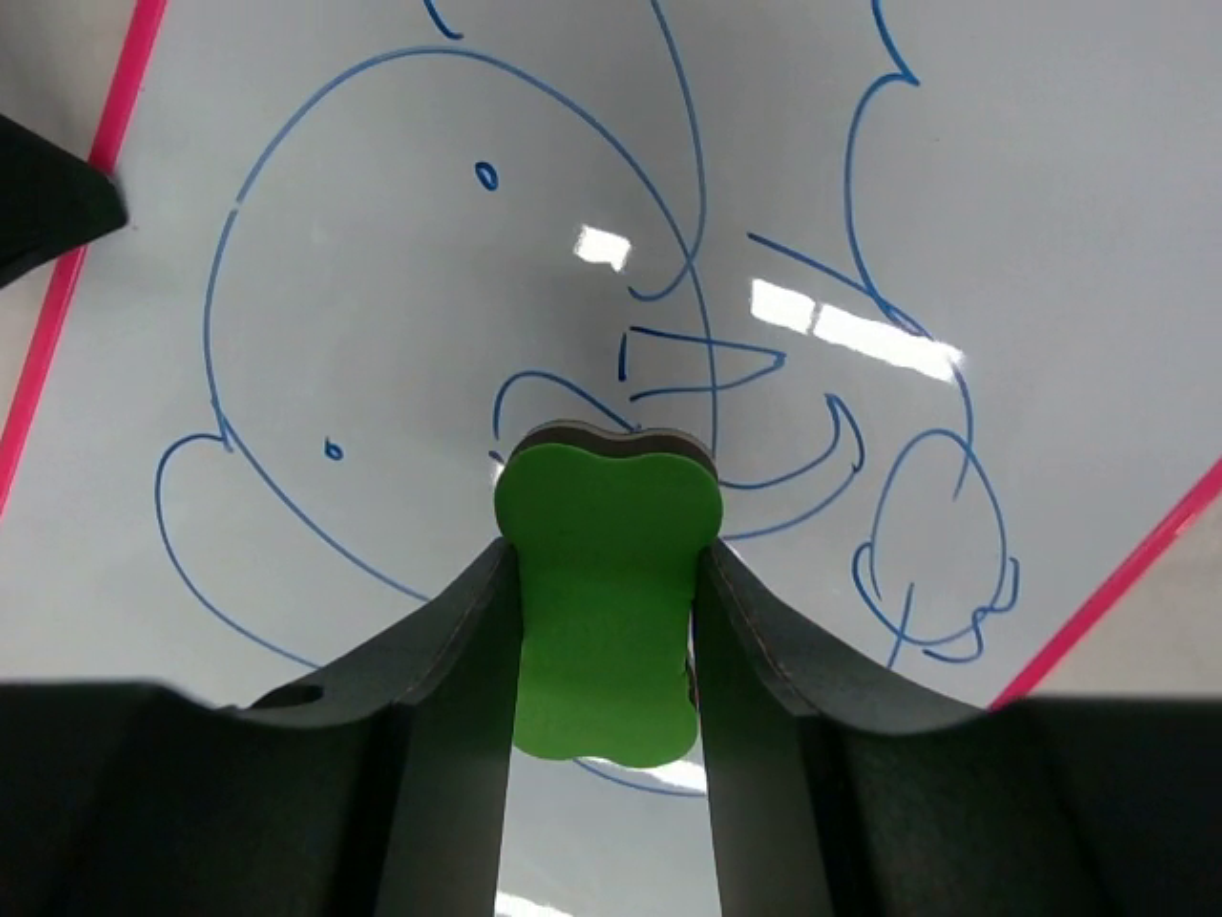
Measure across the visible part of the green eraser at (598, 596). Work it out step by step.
Real size ≈ 6.3 cm
Edges: (583, 757), (615, 436)
Size in the image = √((615 − 583)² + (757 − 436)²) = 323 px
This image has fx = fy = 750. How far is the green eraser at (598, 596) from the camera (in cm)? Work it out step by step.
Distance = focal length × real size ÷ size in the image = 750 × 6.3 ÷ 323 = 14.6 cm
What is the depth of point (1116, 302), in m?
0.17
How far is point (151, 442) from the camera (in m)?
0.20
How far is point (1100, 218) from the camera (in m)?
0.17
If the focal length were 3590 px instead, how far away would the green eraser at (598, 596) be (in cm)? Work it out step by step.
Distance = focal length × real size ÷ size in the image = 3590 × 6.3 ÷ 323 = 70.0 cm
